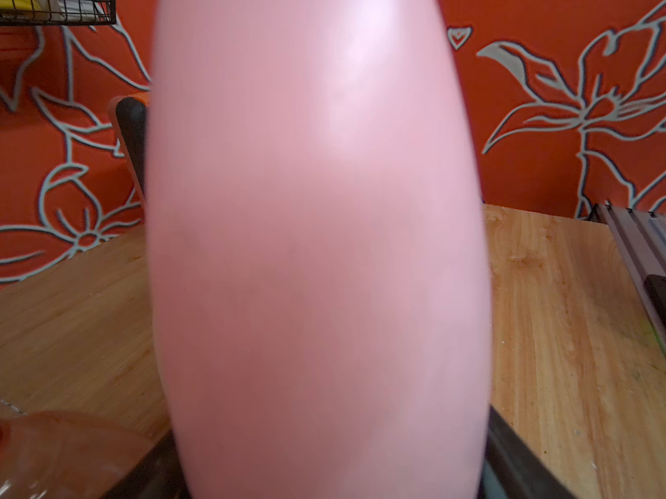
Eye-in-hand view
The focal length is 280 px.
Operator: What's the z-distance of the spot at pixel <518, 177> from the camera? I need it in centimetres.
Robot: around 52.6 cm
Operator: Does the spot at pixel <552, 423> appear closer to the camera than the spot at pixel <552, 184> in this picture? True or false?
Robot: true
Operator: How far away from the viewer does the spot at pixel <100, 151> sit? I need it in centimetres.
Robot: around 46.9 cm
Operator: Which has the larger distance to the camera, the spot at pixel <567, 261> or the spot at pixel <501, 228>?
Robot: the spot at pixel <501, 228>
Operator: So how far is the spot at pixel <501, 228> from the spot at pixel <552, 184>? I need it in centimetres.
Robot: around 18.6 cm
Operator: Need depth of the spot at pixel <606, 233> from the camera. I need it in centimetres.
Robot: around 39.8 cm
